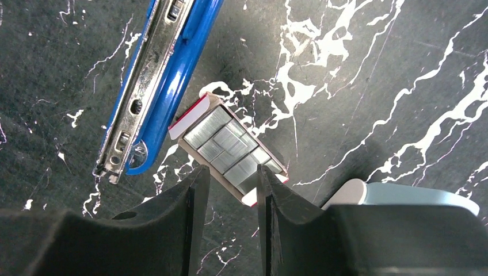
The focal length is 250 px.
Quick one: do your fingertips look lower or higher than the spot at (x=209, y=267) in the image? higher
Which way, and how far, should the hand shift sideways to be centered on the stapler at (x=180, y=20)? left: 2.3cm
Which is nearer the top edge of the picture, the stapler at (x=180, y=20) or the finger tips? the stapler at (x=180, y=20)
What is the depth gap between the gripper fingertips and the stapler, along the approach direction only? 4.0cm
